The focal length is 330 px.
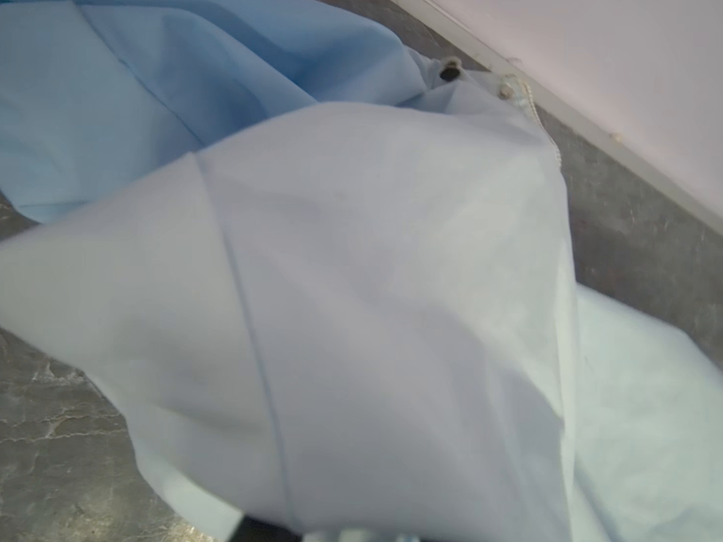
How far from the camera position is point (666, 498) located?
191 mm

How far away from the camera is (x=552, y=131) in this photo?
32.0cm

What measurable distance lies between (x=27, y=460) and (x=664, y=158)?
0.603 m

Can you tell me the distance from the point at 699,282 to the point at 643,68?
0.256 metres

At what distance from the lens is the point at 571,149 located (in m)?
0.328

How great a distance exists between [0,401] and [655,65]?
1.701 ft

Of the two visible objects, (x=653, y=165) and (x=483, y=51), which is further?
(x=653, y=165)

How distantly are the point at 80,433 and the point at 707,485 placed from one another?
36.8 centimetres

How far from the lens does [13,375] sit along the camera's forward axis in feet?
0.602

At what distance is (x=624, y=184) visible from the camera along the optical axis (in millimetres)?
354

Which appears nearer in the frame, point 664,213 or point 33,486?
point 33,486

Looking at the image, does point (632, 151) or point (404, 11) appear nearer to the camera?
point (404, 11)

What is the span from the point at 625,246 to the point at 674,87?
0.456 feet

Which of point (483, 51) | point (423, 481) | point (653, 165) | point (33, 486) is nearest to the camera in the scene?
point (423, 481)

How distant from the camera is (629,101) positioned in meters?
0.325

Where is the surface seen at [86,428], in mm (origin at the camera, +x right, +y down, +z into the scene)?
(-166, 89, 194)

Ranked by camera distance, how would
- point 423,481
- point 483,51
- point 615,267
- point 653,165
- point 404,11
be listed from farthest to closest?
point 653,165
point 615,267
point 483,51
point 404,11
point 423,481

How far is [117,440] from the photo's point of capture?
0.200m

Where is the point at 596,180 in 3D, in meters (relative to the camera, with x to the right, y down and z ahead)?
(0.237, -0.085, 0.340)

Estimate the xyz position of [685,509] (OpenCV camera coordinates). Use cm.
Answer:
(18.4, 12.7, 19.1)

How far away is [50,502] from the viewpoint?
0.618ft

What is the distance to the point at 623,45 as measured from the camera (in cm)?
27.8
